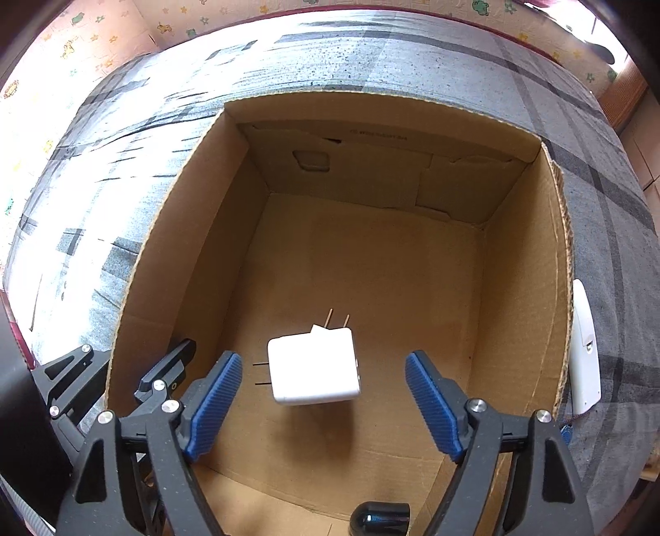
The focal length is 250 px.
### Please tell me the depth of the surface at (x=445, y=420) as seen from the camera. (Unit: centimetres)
6.7 cm

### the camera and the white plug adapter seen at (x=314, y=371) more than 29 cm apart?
Nope

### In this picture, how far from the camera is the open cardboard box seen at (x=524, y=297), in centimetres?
11.2 cm

